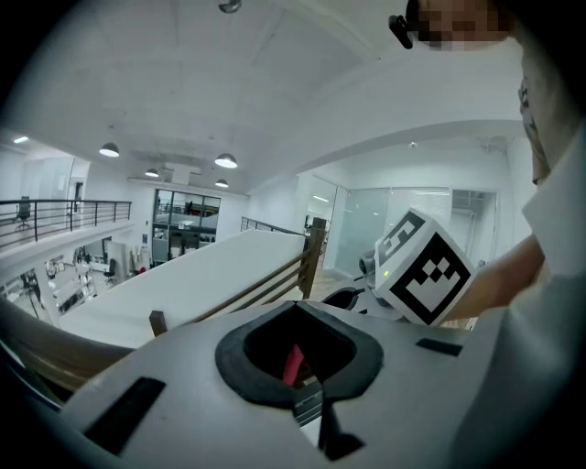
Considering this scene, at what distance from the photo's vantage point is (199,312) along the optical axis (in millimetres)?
1475

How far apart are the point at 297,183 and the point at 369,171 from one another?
87.27 inches

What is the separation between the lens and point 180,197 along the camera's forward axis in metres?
6.609

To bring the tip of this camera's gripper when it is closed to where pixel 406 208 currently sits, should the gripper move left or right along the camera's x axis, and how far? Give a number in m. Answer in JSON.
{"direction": "right", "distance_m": 2.580}

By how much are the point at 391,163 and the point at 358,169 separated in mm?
1064

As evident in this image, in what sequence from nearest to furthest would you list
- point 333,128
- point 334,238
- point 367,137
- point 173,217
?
point 367,137 → point 333,128 → point 334,238 → point 173,217

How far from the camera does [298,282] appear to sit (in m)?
2.203

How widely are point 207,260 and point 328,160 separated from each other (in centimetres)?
228.2

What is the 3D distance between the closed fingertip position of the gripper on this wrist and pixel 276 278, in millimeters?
1989

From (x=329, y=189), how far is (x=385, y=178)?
65.44 inches

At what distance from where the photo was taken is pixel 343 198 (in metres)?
4.271

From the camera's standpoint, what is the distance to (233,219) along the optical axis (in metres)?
7.993

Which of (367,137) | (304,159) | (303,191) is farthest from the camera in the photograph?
(303,191)

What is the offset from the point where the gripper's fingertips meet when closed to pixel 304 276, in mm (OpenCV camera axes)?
(112, 608, 2109)

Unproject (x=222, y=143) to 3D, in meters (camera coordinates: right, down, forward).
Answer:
(-2.745, -3.430, 4.236)

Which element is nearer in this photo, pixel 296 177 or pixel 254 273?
pixel 254 273

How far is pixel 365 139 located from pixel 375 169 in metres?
2.626

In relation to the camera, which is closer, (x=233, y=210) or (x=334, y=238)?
(x=334, y=238)

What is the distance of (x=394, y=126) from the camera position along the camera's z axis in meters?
1.029

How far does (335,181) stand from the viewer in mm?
3889

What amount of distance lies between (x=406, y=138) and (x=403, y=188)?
7.529 feet

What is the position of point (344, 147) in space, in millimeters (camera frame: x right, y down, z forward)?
(630, -1166, 1612)

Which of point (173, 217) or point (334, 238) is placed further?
point (173, 217)

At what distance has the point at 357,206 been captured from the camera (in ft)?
13.066

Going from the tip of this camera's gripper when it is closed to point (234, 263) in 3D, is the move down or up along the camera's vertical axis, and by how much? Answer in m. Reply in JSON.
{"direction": "down", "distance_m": 0.299}

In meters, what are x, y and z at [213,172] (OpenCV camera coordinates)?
(-4.310, -3.273, 6.211)

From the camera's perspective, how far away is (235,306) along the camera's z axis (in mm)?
1711
